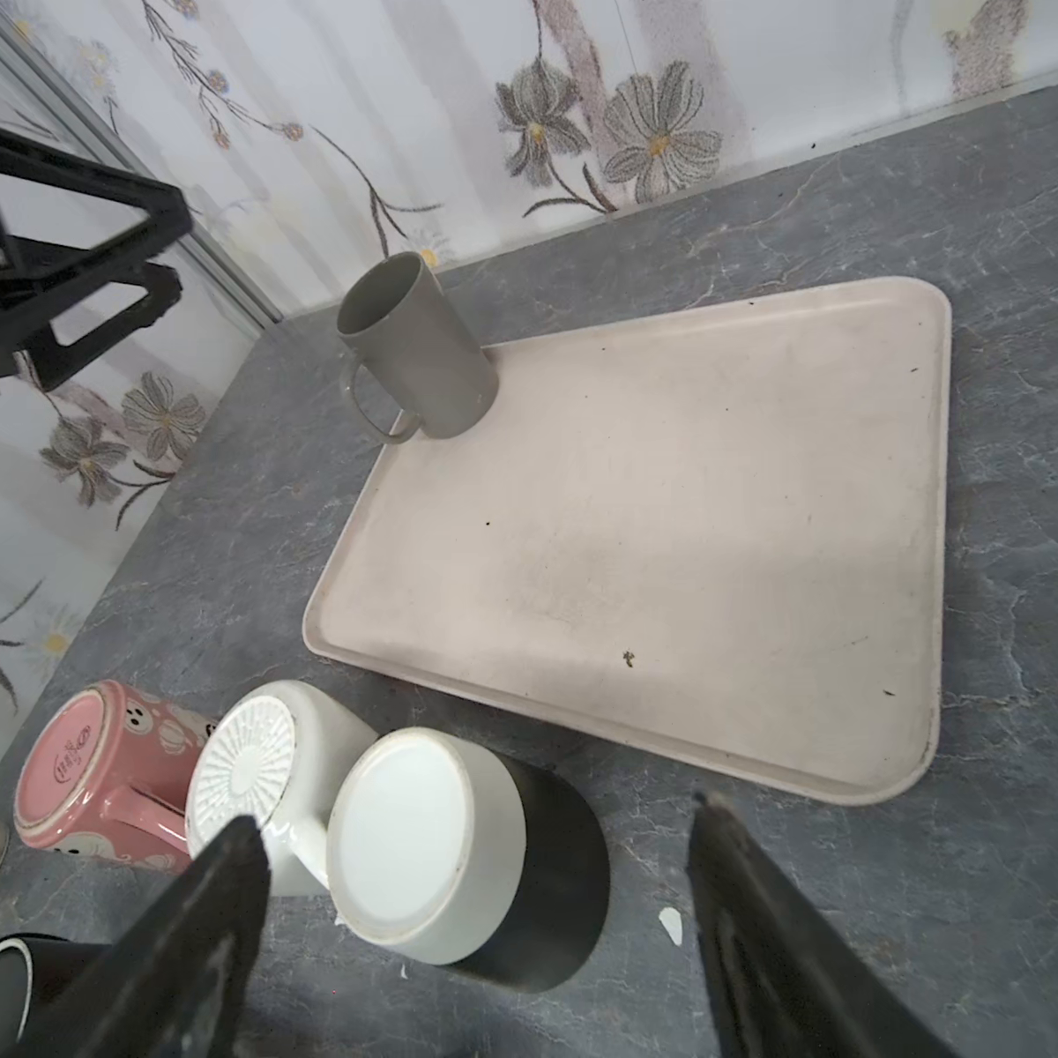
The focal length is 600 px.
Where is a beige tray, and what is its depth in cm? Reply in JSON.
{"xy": [653, 563], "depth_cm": 33.2}
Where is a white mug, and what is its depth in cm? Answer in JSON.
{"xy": [288, 740], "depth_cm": 29.0}
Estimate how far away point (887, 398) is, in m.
0.31
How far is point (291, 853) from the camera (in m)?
0.27
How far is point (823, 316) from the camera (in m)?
0.35
